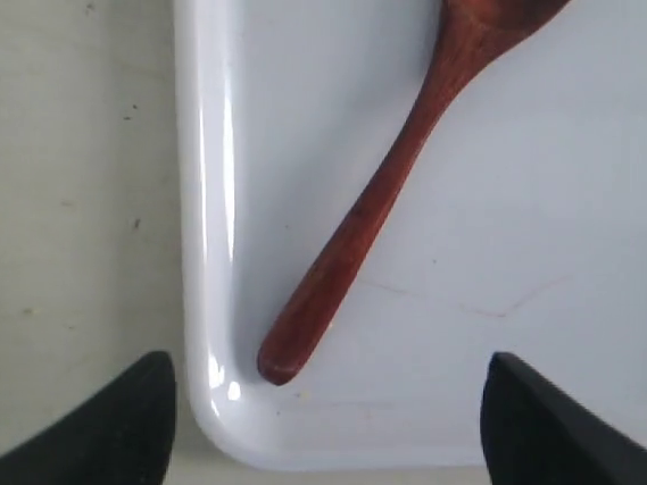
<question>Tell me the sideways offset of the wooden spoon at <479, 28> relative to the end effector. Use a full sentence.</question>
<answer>Laterally, the wooden spoon at <479, 28> lies away from the gripper tips by 1.8 inches to the right.</answer>
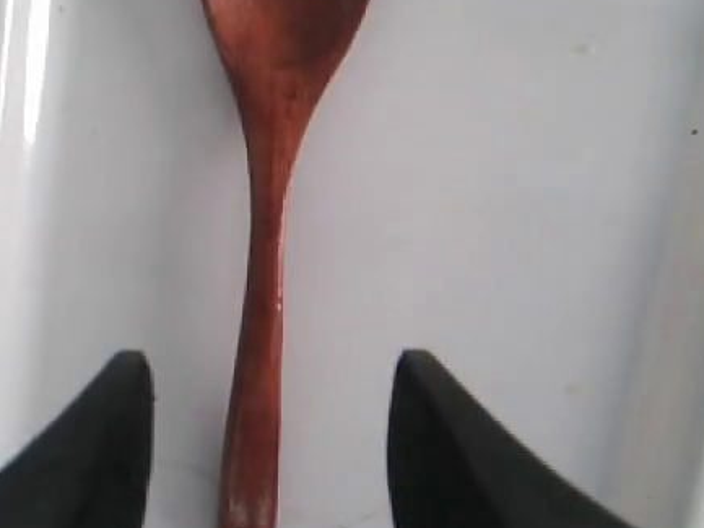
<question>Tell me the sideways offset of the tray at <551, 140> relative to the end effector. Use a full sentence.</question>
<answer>Laterally, the tray at <551, 140> lies away from the gripper tips by 2.8 inches to the right.</answer>
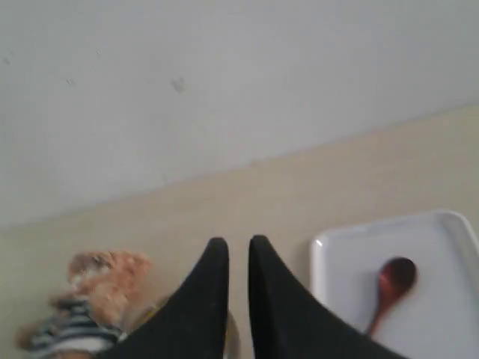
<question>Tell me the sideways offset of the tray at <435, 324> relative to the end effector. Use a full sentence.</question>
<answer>Laterally, the tray at <435, 324> lies away from the gripper tips by 8.2 inches to the right.</answer>
